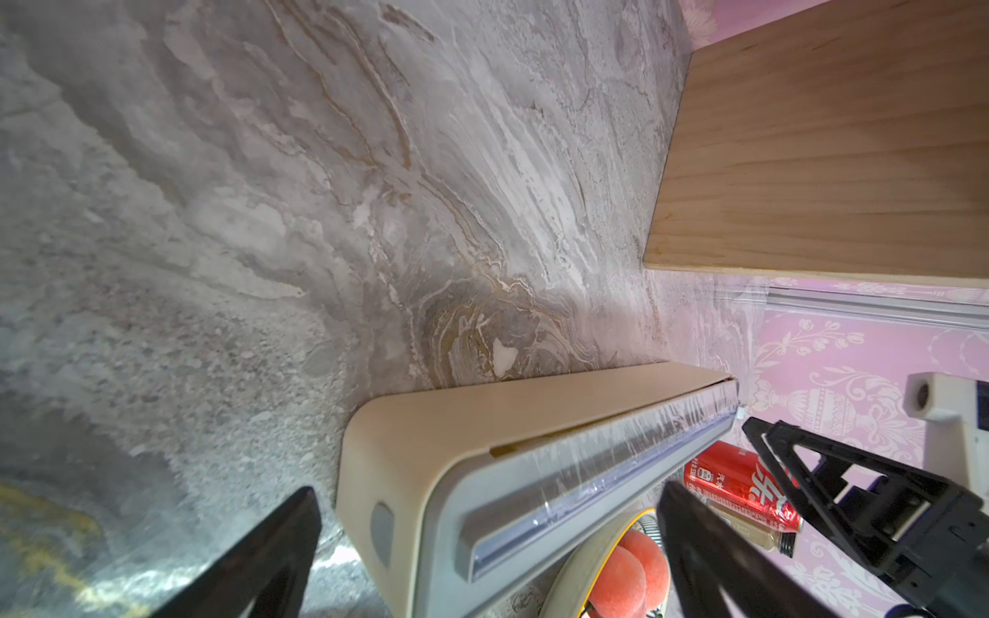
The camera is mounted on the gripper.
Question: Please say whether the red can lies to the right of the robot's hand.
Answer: Yes.

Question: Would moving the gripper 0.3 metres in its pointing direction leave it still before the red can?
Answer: No.

